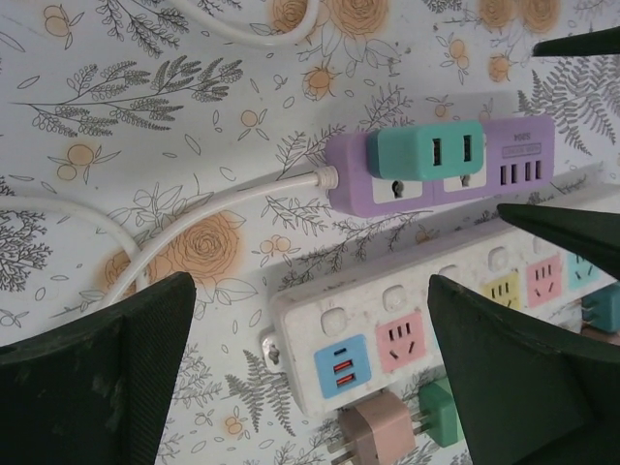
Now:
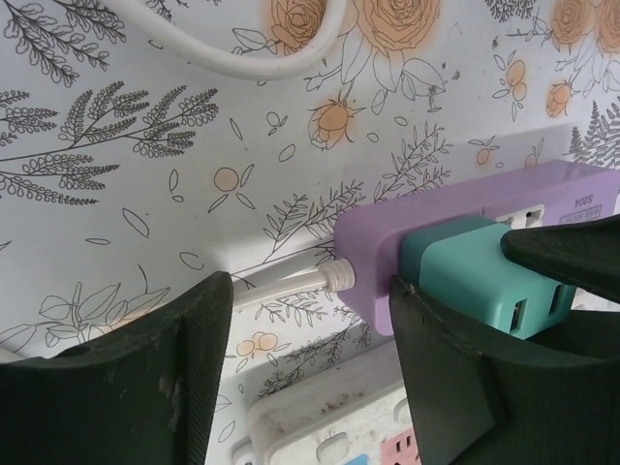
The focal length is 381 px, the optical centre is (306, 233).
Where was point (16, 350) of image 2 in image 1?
[121, 224]
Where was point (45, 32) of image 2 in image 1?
[146, 28]
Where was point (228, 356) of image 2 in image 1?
[252, 252]
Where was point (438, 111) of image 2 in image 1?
[397, 76]
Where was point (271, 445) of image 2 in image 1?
[285, 307]
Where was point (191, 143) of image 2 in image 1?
[226, 94]
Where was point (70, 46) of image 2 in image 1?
[159, 36]
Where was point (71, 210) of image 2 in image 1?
[155, 133]
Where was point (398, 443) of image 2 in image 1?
[390, 331]
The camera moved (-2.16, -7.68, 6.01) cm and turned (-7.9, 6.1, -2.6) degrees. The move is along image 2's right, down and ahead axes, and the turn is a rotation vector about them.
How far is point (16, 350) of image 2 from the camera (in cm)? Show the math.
Same point in image 1: (121, 224)
Lens distortion: small
With the camera's turn undone = (121, 224) rotated by (7.9, -6.1, 2.6) degrees = (66, 159)
Parallax in y = 159 - 350 = -191 px
Pixels from centre = 159 - 233 = -74 px
Depth = (focal length · move down - pixels from centre · move ahead) / parallax = (381 · (-7.68) - (-74) · 6.01) / (-191) = (-2926.08 - (-444.74)) / (-191) = -2481.34 / (-191) = 13.0 cm
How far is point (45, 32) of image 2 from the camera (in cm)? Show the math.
Same point in image 1: (146, 28)
Lens distortion: small
With the camera's turn undone = (146, 28) rotated by (7.9, -6.1, 2.6) degrees = (90, -69)
Parallax in y = -69 - 32 = -101 px
Pixels from centre = -69 - 233 = -302 px
Depth = (focal length · move down - pixels from centre · move ahead) / parallax = (381 · (-7.68) - (-302) · 6.01) / (-101) = (-2926.08 - (-1815.02)) / (-101) = -1111.06 / (-101) = 11.0 cm
